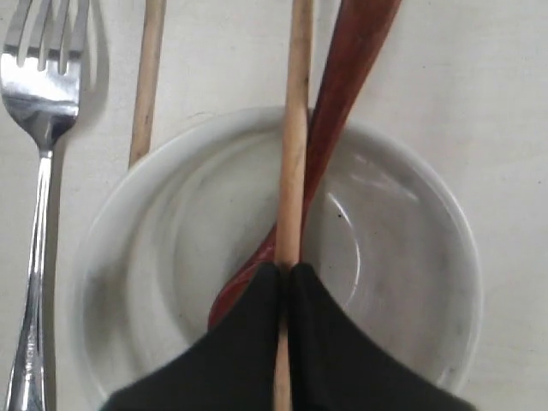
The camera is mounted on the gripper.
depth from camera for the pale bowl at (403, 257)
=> About 0.161 meters.
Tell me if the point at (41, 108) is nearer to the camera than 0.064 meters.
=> no
